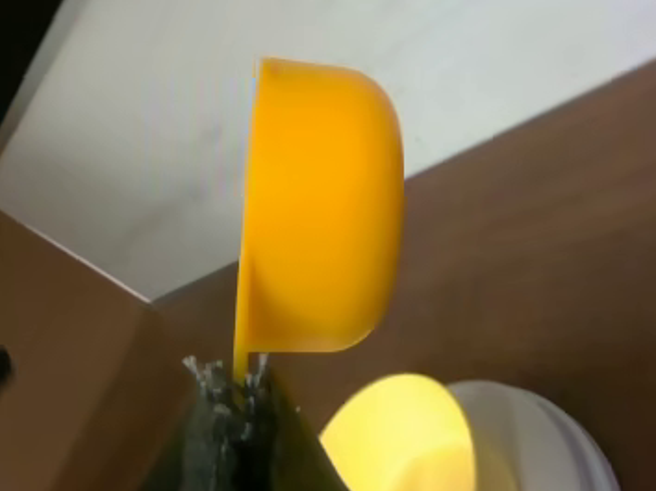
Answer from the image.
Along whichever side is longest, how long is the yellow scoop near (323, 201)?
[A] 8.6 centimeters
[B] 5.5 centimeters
[B]

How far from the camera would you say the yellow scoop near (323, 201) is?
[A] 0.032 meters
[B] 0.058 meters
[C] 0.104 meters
[C]

